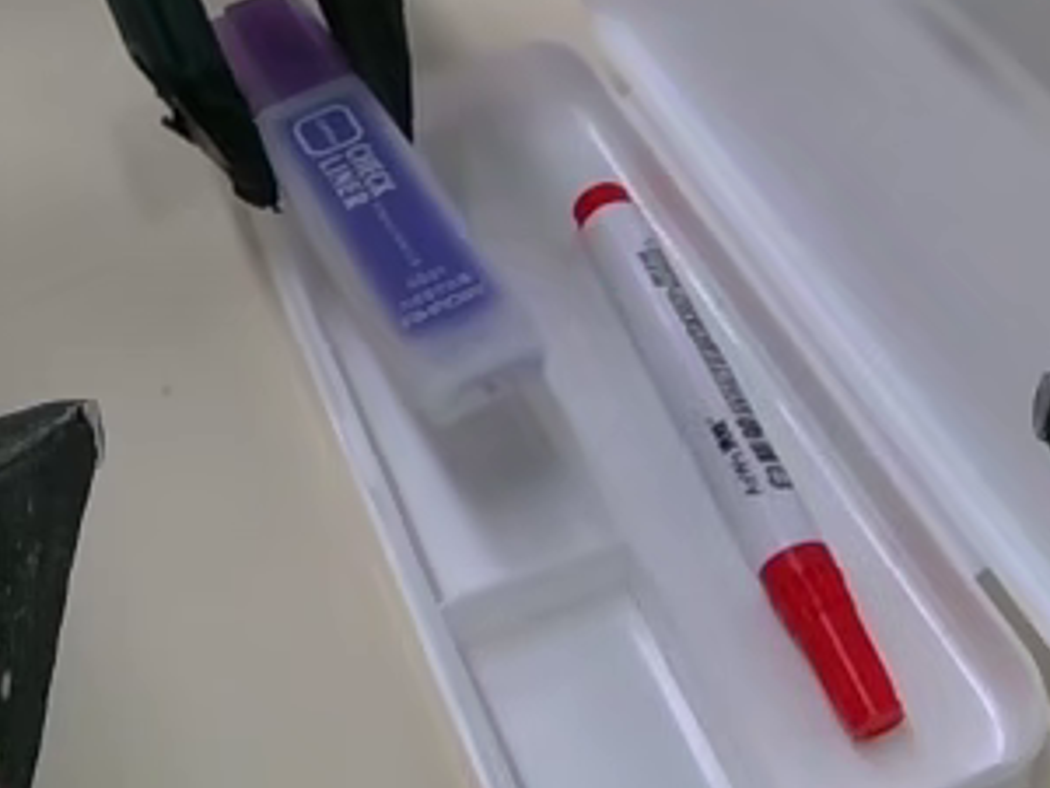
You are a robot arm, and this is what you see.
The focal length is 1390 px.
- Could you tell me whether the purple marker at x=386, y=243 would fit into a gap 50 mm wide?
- yep
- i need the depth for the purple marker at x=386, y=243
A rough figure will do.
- Depth: 25 cm.
